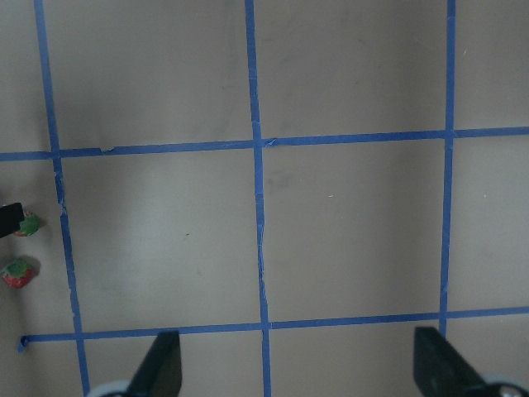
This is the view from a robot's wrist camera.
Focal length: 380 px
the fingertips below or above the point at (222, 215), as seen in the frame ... below
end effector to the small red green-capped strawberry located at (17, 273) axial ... 29.9 cm
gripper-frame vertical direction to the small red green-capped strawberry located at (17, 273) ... down
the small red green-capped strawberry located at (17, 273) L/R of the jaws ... left
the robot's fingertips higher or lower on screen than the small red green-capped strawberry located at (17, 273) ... lower
